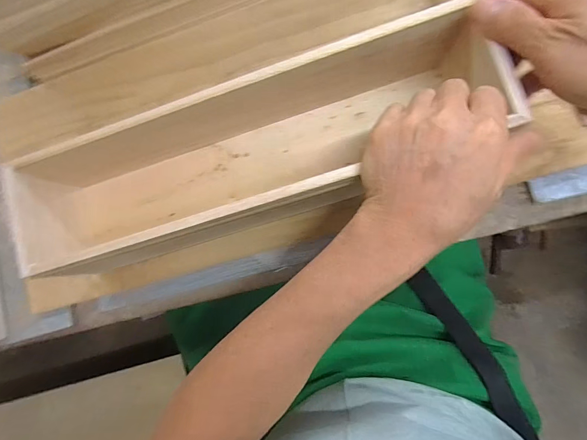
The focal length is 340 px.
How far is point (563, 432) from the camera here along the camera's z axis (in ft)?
2.878

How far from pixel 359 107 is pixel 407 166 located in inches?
5.63

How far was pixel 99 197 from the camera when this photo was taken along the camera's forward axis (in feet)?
1.155

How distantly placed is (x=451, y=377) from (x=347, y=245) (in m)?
0.212

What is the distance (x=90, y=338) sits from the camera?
1.098 meters

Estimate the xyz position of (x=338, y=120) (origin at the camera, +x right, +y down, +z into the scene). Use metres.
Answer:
(0.043, -0.096, 0.330)

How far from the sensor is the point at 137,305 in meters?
0.369

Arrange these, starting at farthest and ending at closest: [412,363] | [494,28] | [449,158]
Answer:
[412,363] > [494,28] > [449,158]

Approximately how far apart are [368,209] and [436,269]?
0.205 m

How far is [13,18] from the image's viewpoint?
296 millimetres

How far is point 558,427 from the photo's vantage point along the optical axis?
881 millimetres

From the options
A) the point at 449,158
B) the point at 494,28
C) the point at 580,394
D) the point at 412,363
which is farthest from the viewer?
the point at 580,394

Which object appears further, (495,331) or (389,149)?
(495,331)

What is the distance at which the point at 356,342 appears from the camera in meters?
0.360

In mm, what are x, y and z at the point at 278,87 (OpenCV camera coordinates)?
(-12, -104, 267)

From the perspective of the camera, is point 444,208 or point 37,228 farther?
point 37,228

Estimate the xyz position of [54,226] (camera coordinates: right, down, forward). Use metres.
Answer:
(-0.215, 0.006, 0.301)

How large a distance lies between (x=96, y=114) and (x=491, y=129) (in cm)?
37.8

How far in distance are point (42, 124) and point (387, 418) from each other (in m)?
0.436

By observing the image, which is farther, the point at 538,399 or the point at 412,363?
the point at 538,399

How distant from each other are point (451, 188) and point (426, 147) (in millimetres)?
28

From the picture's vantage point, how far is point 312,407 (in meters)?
0.306

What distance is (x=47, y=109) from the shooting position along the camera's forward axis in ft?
1.193
